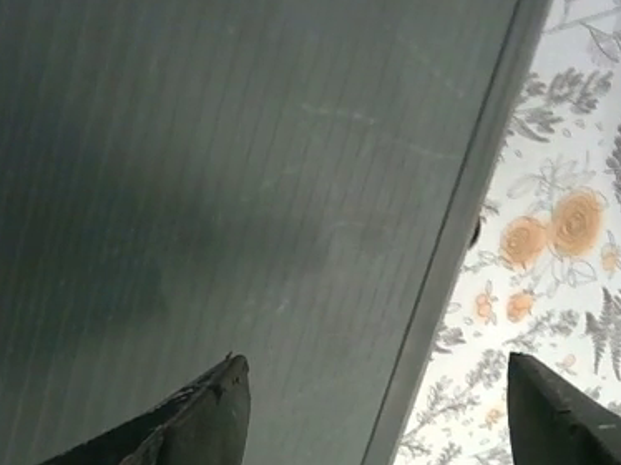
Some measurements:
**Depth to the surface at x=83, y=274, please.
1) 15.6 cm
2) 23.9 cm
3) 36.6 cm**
1)

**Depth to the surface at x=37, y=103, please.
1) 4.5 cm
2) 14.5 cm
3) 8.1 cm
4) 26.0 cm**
2)

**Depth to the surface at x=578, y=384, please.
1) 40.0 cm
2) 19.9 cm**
1)

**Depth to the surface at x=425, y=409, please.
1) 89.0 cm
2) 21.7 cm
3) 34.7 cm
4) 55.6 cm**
3)

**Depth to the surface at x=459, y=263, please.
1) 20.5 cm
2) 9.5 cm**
1)

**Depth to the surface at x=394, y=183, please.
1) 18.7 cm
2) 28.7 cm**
1)

